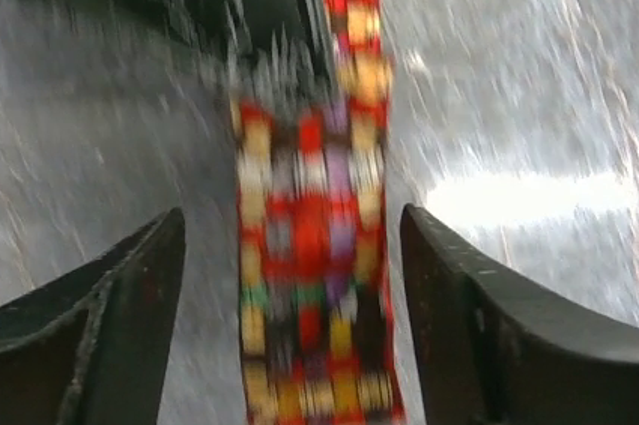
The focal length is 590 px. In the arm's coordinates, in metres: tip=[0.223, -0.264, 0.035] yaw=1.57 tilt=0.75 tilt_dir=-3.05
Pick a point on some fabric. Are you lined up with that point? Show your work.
Fabric: at (314, 289)
Going straight down, the gripper lands at: (292, 223)
Error right in the image ≈ 0.007 m
Error up in the image ≈ -0.011 m
Image right, in the arm's axes = (cos(yaw), sin(yaw)) = (cos(1.57), sin(1.57)) = (0.001, 1.000)
Image up, in the arm's axes = (-sin(yaw), cos(yaw)) = (-1.000, 0.001)
Move = error right × image right + error up × image up = 0.007 × (0.001, 1.000) + (-0.011) × (-1.000, 0.001) = (0.011, 0.007) m
Target = tip + move = (0.223, -0.264) + (0.011, 0.007) = (0.234, -0.257) m
Length of the move = √(0.011² + 0.007²) = 0.013 m
Lined up (within 0.02 m)? 0.013 < 0.02, so yes
